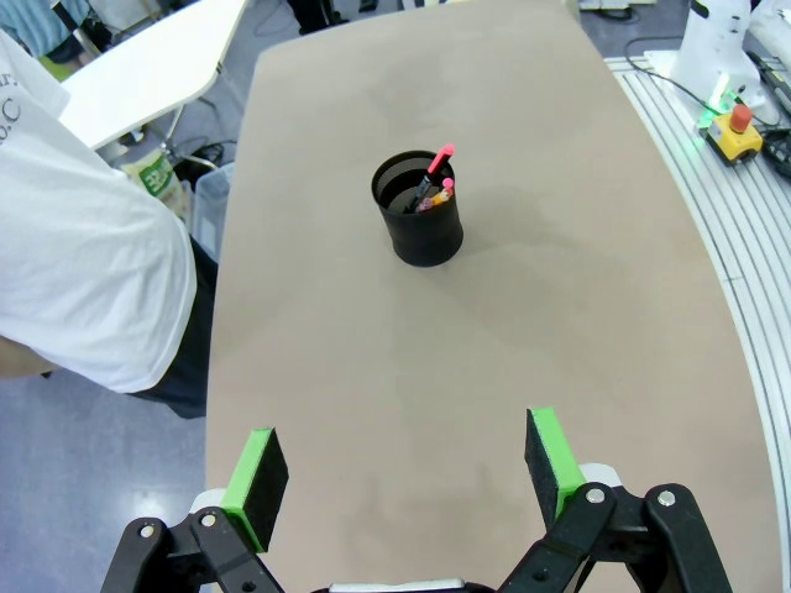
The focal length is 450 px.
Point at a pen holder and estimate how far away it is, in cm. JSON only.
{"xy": [427, 237], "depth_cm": 44.3}
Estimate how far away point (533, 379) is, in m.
0.42
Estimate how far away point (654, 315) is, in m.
0.42
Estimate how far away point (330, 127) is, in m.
0.63
